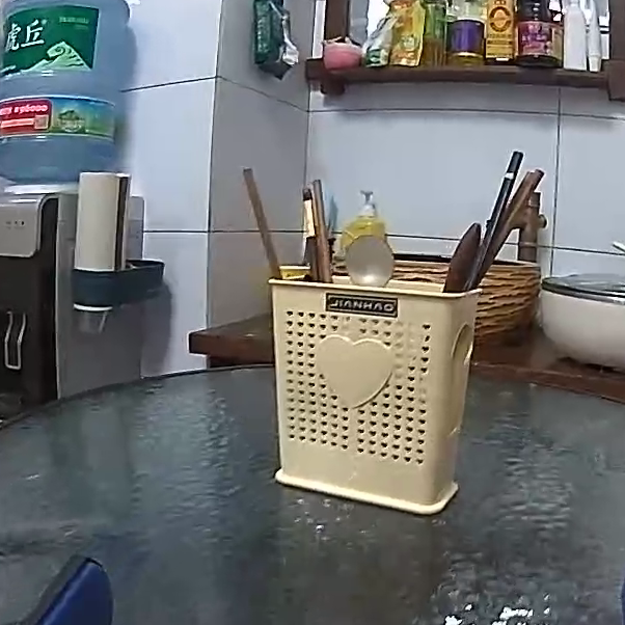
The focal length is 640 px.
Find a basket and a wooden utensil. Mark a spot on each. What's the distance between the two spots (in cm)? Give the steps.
Basket: at (373, 364), depth ≈ 43.8 cm
Wooden utensil: at (465, 252), depth ≈ 40.9 cm
Offset in the image plane ≈ 9.4 cm
Depth offset = 43.8 − 40.9 = 2.9 cm
Total distance = √(offset in the image plane² + depth offset²) = √(9.4² + 2.9²) = 9.8 cm
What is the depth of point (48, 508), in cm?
41.6
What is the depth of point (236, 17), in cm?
112.0
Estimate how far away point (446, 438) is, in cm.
44.7
